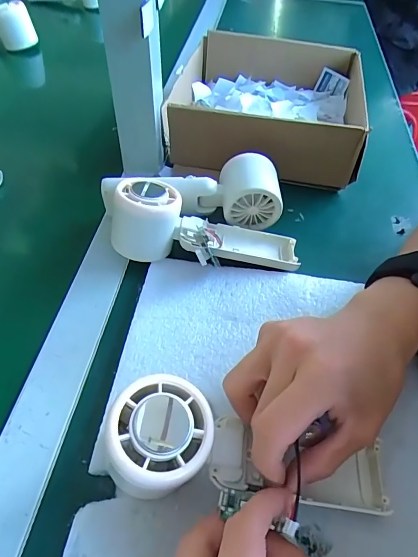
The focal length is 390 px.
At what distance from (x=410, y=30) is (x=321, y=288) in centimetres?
113.6

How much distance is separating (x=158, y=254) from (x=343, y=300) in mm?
162

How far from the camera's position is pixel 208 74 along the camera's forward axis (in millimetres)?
537

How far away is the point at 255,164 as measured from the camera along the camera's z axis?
0.374 m

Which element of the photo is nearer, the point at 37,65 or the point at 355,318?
the point at 355,318

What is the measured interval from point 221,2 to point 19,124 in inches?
21.09

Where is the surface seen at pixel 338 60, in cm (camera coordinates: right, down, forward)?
(17.2, -29.0, 52.2)

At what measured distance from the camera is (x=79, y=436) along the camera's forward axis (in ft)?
0.843

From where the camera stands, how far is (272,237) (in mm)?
367

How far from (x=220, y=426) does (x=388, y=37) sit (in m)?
1.257

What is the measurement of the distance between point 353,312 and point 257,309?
8.6 centimetres

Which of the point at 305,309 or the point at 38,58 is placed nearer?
the point at 305,309

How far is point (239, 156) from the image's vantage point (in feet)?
1.222

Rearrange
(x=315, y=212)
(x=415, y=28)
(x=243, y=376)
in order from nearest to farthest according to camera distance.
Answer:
(x=243, y=376) → (x=315, y=212) → (x=415, y=28)

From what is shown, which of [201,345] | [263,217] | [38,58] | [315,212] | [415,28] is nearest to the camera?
[201,345]

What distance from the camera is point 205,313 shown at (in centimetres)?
31.2

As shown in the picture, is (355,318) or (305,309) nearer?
(355,318)

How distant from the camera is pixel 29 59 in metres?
0.656

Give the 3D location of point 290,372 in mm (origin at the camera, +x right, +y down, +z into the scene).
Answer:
(42, 48, 201)

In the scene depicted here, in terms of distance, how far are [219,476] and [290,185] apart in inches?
12.24

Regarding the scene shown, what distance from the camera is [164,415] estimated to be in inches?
8.11

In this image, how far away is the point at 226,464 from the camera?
0.218m

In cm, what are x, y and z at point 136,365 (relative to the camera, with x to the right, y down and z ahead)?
(-5.2, 6.2, 28.1)
